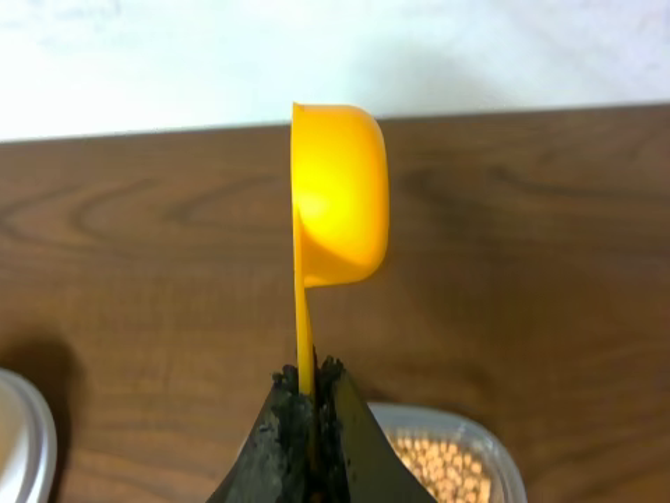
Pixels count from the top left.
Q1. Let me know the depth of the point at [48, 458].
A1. The depth is 31.3 centimeters.

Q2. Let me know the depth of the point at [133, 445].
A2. The depth is 33.3 centimeters.

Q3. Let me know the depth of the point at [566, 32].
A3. The depth is 39.4 centimeters.

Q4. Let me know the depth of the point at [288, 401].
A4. The depth is 8.5 centimeters.

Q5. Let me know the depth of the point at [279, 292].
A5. The depth is 38.5 centimeters.

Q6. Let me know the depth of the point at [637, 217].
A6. The depth is 40.4 centimeters.

